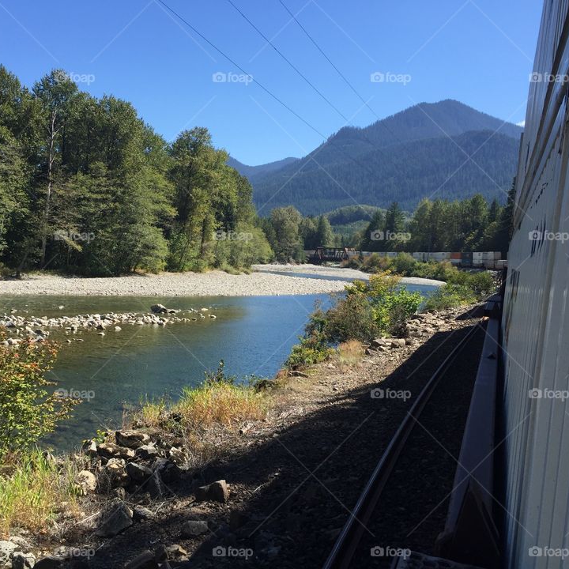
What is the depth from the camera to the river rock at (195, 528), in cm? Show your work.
Opposite edges: (180, 530), (209, 528)
Actual size parallel to the image plane ~ 26.8 cm
Size in pixels = sqrt((209 - 180)**2 + (530 - 528)**2) = 29 px
Focal length ~ 480 px
Distance = focal length * actual size / size in pixels = 480 * 26.8 / 29 = 443.6 cm
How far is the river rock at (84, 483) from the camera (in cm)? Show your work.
Opposite edges: (85, 470), (85, 494)
Actual size parallel to the image plane ~ 30.0 cm
Size in pixels = 494 - 470 = 24 px
Distance = focal length * actual size / size in pixels = 480 * 30.0 / 24 = 600.0 cm
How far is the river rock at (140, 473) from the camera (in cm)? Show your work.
Opposite edges: (126, 472), (152, 472)
Actual size parallel to the image plane ~ 34.1 cm
Size in pixels = 152 - 126 = 26 px
Distance = focal length * actual size / size in pixels = 480 * 34.1 / 26 = 629.5 cm
